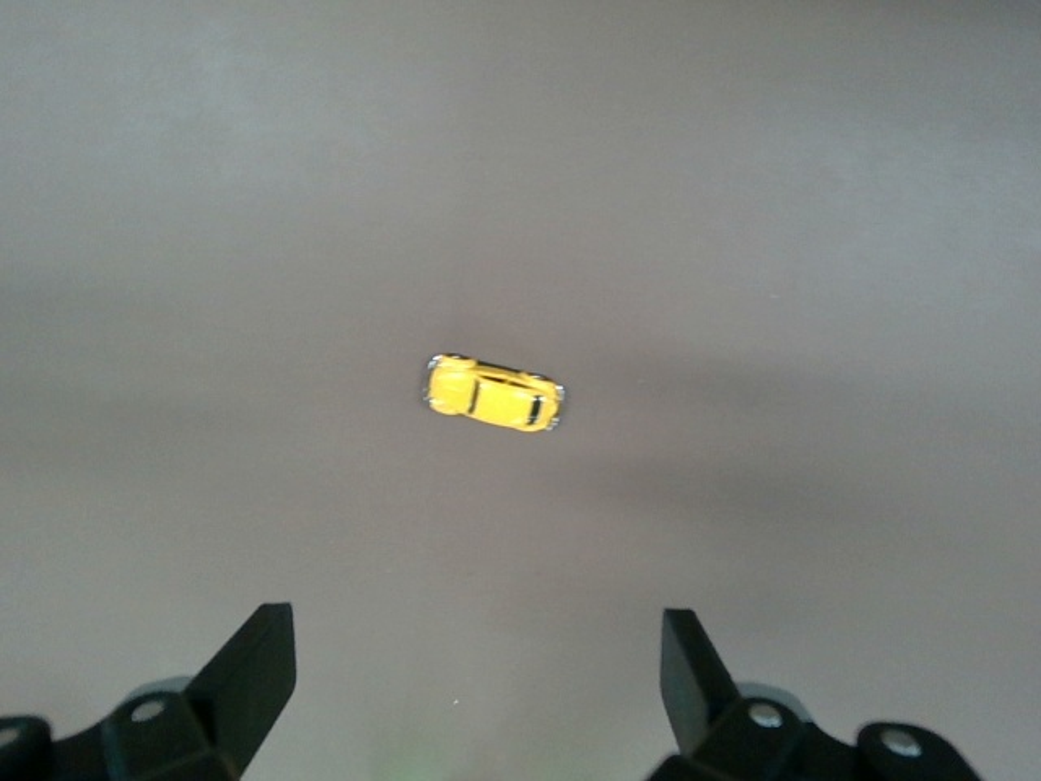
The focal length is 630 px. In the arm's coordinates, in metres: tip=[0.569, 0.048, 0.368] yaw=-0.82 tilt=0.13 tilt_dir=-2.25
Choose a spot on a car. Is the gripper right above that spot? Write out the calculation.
Car: at (464, 386)
Spot straight below the gripper: (498, 356)
Error right in the image ≈ -0.027 m
Error up in the image ≈ -0.019 m
Image right, in the arm's axes = (cos(yaw), sin(yaw)) = (cos(-0.82), sin(-0.82)) = (0.682, -0.731)
Image up, in the arm's axes = (-sin(yaw), cos(yaw)) = (0.731, 0.682)
Move = error right × image right + error up × image up = -0.027 × (0.682, -0.731) + (-0.019) × (0.731, 0.682) = (-0.032, 0.007) m
New position = tip + move = (0.569, 0.048) + (-0.032, 0.007) = (0.537, 0.055) m
Distance to move = √((-0.032)² + 0.007²) = 0.033 m
Lined up (within 0.02 m)? 0.033 ≥ 0.02, so no
